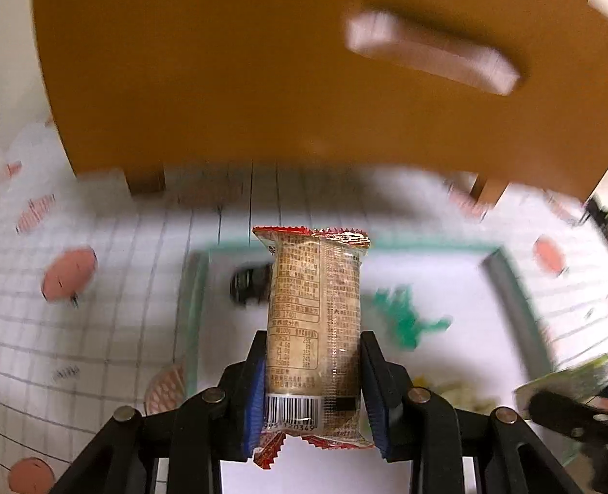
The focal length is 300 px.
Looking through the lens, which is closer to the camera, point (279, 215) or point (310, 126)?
point (310, 126)

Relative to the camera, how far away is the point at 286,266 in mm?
115

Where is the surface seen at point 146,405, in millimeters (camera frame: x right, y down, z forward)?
(-115, 112, 172)

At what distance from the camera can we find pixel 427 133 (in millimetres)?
141

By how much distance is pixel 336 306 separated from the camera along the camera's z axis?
0.11 metres

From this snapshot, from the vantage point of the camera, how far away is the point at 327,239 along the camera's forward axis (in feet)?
0.41

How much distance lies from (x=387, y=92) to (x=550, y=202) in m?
0.44

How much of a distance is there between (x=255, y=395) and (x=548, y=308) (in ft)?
1.06

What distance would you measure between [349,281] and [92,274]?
0.829 feet

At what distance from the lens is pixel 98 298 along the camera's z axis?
0.729 ft

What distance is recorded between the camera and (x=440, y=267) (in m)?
0.27

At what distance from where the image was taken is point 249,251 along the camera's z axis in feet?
0.81

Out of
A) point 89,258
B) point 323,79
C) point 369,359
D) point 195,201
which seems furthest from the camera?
point 195,201

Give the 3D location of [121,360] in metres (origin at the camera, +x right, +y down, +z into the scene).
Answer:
(-0.145, 0.087, 0.192)

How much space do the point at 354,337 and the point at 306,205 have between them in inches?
8.62

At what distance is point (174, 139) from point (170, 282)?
0.482ft

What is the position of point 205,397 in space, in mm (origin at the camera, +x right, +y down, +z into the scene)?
(-29, 43, 75)

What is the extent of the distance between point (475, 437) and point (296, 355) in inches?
2.55

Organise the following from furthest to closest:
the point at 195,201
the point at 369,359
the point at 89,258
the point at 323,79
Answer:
the point at 195,201, the point at 89,258, the point at 323,79, the point at 369,359

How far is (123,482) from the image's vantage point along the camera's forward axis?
0.04 metres

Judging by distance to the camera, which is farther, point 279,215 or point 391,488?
point 279,215

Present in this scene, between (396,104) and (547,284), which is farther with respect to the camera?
(547,284)

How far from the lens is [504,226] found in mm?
315
